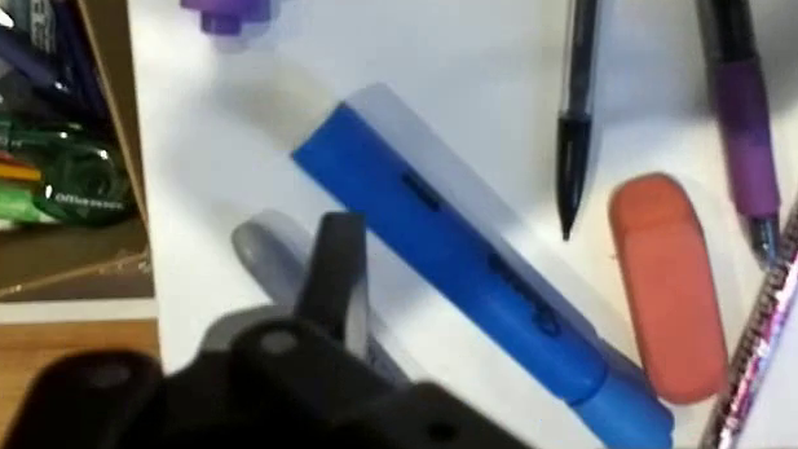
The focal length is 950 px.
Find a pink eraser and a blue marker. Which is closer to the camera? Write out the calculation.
Pink eraser: pixel (653, 225), depth ~ 24.2 cm
Blue marker: pixel (349, 161), depth ~ 21.9 cm
Depths: 21.9 < 24.2
Closer: blue marker
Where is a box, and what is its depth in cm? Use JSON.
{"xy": [67, 264], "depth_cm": 43.9}
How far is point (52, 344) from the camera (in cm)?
103.0
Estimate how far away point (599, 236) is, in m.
0.247
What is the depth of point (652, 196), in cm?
24.2
